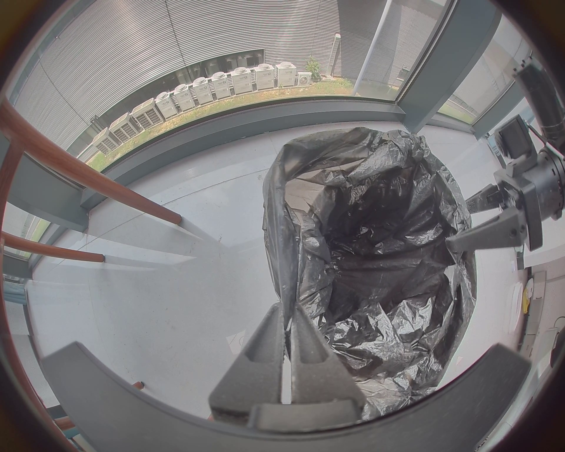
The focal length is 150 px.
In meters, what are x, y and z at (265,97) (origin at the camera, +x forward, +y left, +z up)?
(0.397, 0.053, 0.413)

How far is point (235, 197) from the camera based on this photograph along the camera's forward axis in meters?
0.384

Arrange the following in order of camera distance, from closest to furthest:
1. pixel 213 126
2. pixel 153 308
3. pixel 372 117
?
pixel 153 308 → pixel 213 126 → pixel 372 117

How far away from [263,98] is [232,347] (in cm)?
70.5

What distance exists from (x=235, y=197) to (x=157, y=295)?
33.4 cm

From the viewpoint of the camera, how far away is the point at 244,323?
1.015 ft

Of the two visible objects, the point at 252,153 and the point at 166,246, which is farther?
the point at 252,153

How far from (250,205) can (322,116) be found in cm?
38.4

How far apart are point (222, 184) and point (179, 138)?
0.704 feet

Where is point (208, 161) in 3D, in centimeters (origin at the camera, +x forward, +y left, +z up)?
(40.8, 22.0, 19.1)

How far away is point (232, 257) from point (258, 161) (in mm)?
270

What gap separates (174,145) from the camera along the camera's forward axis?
1.185 feet

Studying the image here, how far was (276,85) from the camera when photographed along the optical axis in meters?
0.362

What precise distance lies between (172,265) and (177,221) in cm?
11.4

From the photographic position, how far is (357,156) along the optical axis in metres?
0.113

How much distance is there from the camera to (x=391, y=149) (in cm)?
11.0

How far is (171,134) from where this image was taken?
0.377 m

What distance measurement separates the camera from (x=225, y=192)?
385 mm

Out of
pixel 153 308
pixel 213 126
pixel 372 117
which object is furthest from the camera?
pixel 372 117

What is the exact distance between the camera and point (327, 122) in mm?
463

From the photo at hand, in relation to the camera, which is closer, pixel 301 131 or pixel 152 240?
pixel 152 240

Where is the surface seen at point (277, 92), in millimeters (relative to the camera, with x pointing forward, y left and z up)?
(390, 13, 426)
